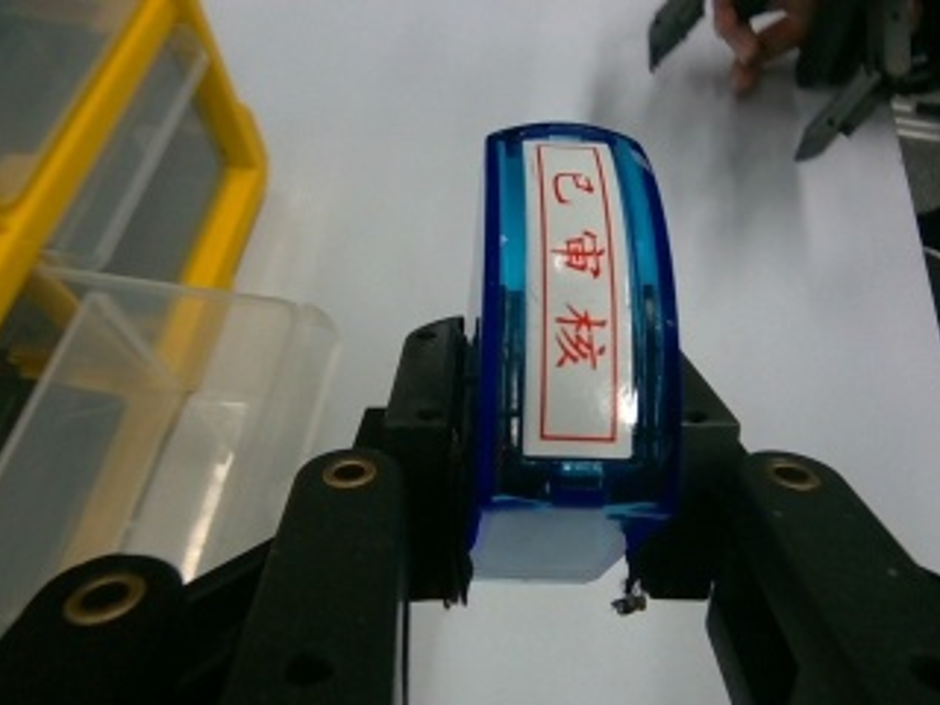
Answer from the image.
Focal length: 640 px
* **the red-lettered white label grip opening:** 1 cm
